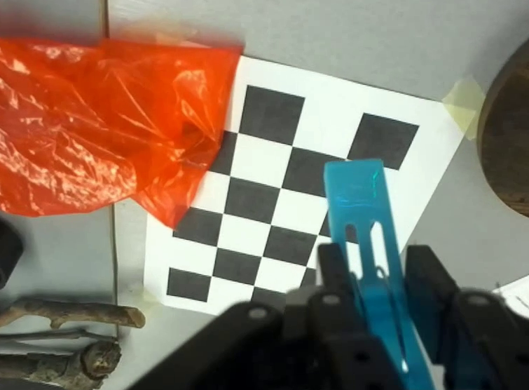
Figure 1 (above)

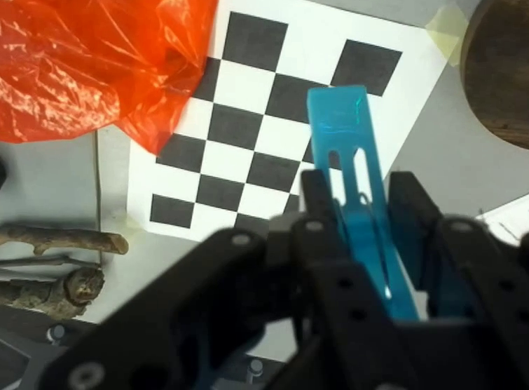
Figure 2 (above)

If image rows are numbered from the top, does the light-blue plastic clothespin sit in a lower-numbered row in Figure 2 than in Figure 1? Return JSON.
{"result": "yes"}
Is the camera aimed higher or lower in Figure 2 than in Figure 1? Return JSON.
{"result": "lower"}
